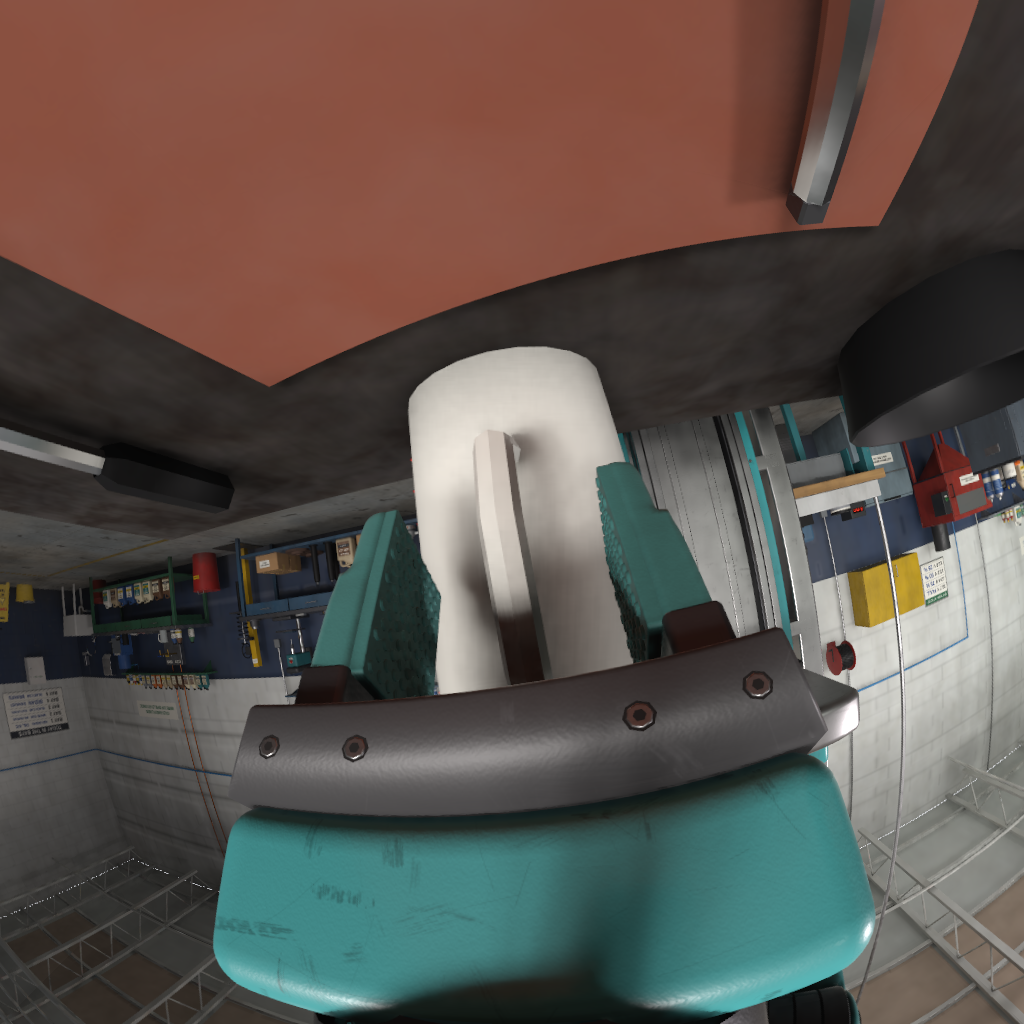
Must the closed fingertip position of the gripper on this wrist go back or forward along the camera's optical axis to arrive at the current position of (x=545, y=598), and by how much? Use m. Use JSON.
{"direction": "forward", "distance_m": 0.024}

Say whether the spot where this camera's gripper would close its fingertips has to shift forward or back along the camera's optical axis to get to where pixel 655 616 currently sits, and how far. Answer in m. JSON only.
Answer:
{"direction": "back", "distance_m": 0.054}

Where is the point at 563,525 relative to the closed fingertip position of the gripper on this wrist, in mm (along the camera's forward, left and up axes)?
(30, -19, 3)

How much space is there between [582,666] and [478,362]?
12.3 cm

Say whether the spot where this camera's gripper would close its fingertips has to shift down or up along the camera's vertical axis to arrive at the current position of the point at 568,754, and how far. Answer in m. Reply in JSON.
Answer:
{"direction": "down", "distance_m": 0.025}

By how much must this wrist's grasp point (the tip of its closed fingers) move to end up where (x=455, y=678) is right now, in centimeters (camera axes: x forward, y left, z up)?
(3.6, 2.1, -5.7)

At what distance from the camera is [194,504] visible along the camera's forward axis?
215 mm

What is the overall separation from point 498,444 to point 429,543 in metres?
0.072

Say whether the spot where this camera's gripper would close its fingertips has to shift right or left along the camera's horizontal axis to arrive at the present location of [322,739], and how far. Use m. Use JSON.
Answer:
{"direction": "left", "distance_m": 0.030}

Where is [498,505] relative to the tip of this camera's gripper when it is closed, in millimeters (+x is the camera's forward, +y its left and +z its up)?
(-18, 3, 9)

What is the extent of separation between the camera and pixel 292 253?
9.6cm

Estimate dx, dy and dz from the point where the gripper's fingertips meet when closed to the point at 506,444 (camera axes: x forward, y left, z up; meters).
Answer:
(-0.003, 0.001, 0.027)

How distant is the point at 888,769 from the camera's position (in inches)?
140.88

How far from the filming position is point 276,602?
414.9 centimetres

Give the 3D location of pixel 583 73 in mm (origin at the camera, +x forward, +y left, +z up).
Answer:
(60, -14, 87)

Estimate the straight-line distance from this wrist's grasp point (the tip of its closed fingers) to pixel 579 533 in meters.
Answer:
0.040

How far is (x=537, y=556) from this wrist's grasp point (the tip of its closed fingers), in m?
0.030

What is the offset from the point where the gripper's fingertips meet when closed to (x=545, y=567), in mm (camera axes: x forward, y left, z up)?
(27, -12, -12)

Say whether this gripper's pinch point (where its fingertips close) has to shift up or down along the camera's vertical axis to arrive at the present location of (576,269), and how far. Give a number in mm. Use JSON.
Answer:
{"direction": "up", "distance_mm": 84}

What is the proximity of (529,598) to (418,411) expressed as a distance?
115mm
